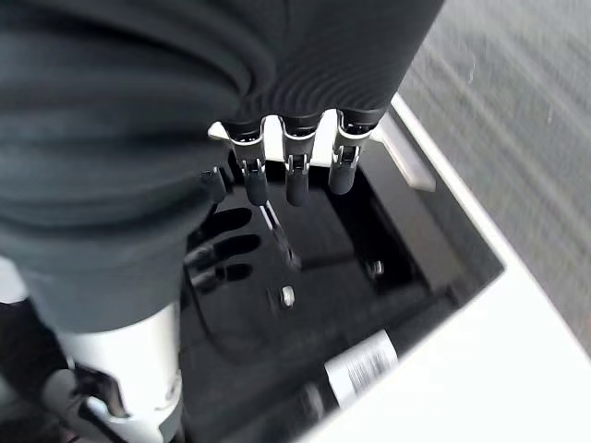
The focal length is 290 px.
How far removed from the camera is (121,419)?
0.290 feet

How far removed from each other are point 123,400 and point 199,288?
0.213ft

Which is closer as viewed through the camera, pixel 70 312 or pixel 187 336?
pixel 70 312

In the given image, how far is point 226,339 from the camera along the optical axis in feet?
0.46

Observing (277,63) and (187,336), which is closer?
(277,63)

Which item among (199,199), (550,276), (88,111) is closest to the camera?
(88,111)

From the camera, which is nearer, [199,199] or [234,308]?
[199,199]

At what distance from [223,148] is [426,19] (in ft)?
0.17

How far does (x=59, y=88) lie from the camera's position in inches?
1.53

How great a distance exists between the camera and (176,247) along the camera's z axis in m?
0.07

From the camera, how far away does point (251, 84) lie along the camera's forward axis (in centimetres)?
6.3

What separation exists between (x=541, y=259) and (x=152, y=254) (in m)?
0.62

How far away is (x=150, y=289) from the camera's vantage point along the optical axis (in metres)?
0.07

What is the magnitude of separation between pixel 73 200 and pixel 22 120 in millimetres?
14

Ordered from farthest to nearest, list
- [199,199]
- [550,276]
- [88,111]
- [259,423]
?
[550,276], [259,423], [199,199], [88,111]

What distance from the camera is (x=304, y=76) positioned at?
6.8 centimetres

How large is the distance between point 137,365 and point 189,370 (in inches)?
2.17

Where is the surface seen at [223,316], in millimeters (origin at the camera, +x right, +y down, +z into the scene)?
(-29, 39, 145)

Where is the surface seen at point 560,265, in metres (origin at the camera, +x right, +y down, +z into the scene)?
(0.447, 0.045, 0.465)

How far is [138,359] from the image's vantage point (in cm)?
8.0

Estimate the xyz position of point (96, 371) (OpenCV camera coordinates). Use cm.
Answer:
(-4.9, 3.6, 7.8)

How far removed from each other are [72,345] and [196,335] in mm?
65

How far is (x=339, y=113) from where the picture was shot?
0.354 feet
